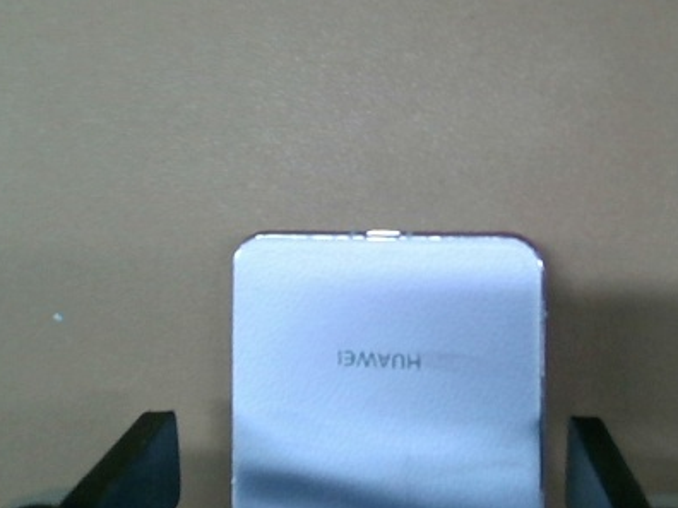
[request] Report the depth value at the pale lavender phone at [386, 413]. (Unit: mm)
[reply] About 151 mm from the camera.
[request] For the fingers to point straight at the pale lavender phone at [386, 413], how much horizontal and vertical travel is needed (mm)?
[reply] Correction is 2 mm right and 11 mm up.
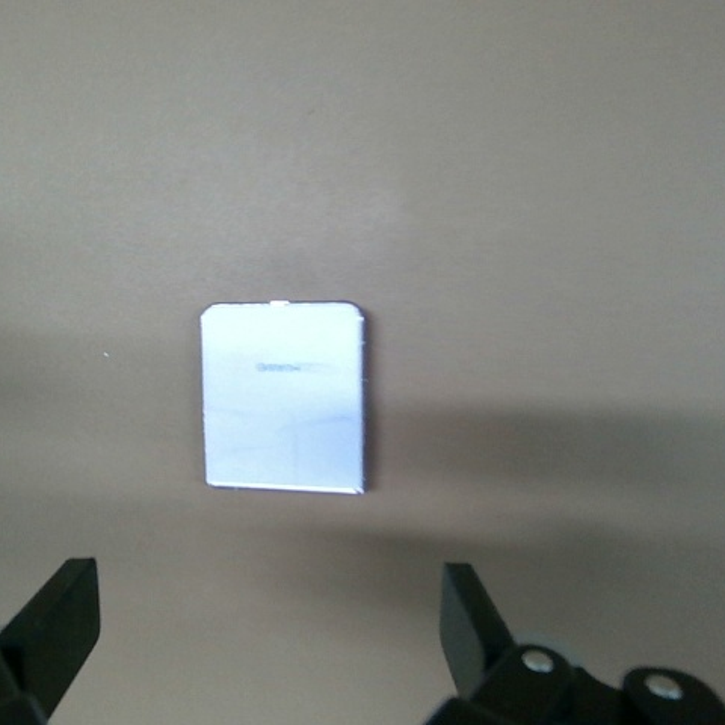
[request] Report the depth value at the phone at [284, 397]. (Unit: mm)
[reply] About 261 mm from the camera.
